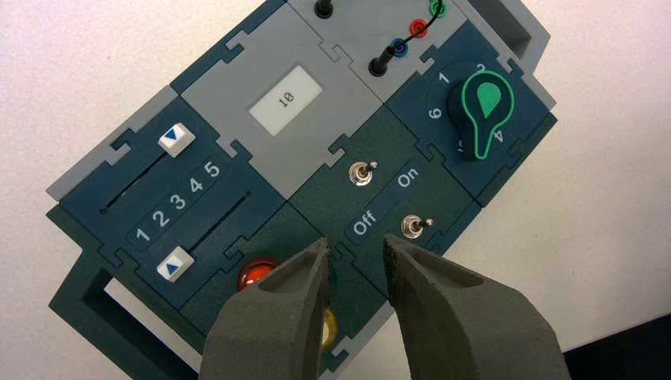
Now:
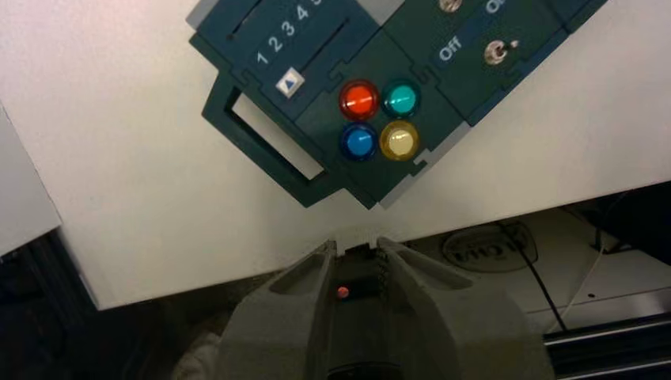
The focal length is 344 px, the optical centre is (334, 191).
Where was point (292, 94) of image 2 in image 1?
[176, 278]
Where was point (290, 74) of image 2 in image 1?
[173, 257]
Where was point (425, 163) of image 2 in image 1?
[346, 354]
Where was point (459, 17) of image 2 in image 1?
[371, 191]
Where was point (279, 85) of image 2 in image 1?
[160, 268]
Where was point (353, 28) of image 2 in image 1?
[255, 201]
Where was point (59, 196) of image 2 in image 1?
out of view
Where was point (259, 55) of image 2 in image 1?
[138, 231]
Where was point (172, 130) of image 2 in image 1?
[27, 307]
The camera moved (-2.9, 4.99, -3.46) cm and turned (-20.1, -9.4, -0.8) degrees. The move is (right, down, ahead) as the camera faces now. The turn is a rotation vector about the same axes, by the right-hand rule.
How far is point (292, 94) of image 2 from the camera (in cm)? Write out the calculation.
Same point in image 1: (176, 278)
Lens distortion: small
Corrected for the turn = (176, 278) rotated by (20.1, 9.4, 0.8) degrees = (243, 152)
Parallax in y = 152 - 94 = 58 px
Pixels from centre = 152 - 191 = -39 px
Depth = (focal length * move down - pixels from centre * move ahead) / parallax = (344 * 4.99 - (-39) * (-3.46)) / 58 = (1716.56 - 134.94) / 58 = 1581.62 / 58 = 27.3 cm
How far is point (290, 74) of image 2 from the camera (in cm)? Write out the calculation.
Same point in image 1: (173, 257)
Lens distortion: small
Corrected for the turn = (173, 257) rotated by (20.1, 9.4, 0.8) degrees = (238, 133)
Parallax in y = 133 - 74 = 59 px
Pixels from centre = 133 - 191 = -58 px
Depth = (focal length * move down - pixels from centre * move ahead) / parallax = (344 * 4.99 - (-58) * (-3.46)) / 59 = (1716.56 - 200.68) / 59 = 1515.88 / 59 = 25.7 cm
